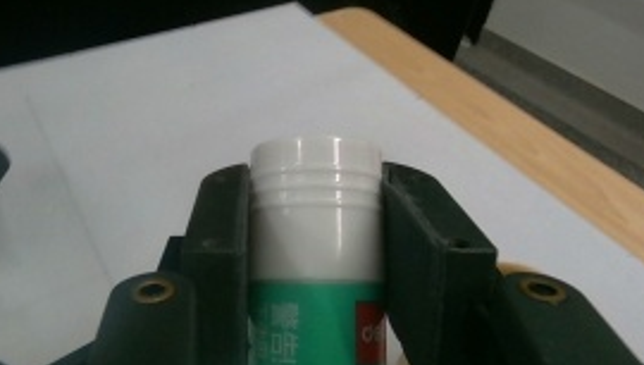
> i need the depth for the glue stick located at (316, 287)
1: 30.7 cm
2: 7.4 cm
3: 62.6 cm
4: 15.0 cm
2
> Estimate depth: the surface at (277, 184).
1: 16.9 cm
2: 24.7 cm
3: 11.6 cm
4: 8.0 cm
4
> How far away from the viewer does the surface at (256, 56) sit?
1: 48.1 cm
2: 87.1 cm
1
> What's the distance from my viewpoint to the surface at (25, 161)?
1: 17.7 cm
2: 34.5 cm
2
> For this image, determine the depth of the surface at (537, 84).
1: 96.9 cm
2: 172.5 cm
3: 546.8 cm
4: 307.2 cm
2
